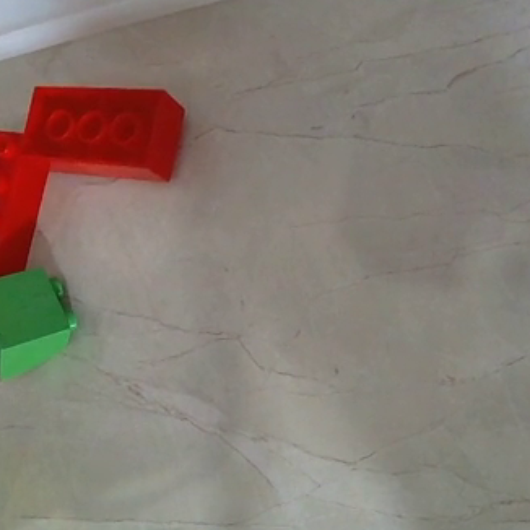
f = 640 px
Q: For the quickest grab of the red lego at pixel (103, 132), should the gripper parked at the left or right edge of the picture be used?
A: Left.
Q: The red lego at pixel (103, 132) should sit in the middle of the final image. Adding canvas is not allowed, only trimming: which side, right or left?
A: Right.
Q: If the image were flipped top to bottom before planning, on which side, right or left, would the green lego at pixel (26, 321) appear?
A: Left.
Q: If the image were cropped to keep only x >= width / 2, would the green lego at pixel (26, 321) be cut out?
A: Yes.
